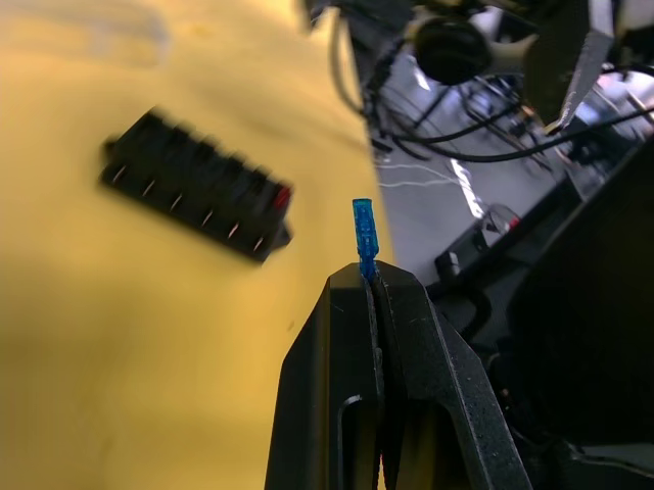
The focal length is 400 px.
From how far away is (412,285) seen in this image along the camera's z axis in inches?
3.05

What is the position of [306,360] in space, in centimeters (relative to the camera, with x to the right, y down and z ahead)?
(-0.3, 2.0, 6.5)

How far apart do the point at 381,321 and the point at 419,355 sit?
1.0 cm

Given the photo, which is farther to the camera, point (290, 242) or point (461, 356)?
point (290, 242)

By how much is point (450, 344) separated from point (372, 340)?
13 millimetres

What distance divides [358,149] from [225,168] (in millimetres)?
164

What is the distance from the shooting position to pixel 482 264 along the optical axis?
0.692 meters

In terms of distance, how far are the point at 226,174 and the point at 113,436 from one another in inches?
5.03

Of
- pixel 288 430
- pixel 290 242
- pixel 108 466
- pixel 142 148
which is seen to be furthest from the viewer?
pixel 290 242

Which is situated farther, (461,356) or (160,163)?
(160,163)

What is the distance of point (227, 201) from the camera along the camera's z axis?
8.06 inches

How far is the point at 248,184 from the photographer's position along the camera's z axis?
0.701 ft

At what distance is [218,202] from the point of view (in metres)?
0.205

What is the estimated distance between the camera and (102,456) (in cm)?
13.8

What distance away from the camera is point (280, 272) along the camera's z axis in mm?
229

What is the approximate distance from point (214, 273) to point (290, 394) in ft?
0.503

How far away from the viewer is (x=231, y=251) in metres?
0.219

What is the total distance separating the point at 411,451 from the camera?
60 mm

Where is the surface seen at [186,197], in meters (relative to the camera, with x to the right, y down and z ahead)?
(-0.071, -0.022, 0.201)

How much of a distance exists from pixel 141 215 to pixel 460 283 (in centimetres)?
63.5

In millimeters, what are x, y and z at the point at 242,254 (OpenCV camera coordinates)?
(-46, 8, 217)

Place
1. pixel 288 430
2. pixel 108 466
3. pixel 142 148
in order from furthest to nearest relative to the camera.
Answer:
pixel 142 148 → pixel 108 466 → pixel 288 430

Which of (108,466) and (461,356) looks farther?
(108,466)
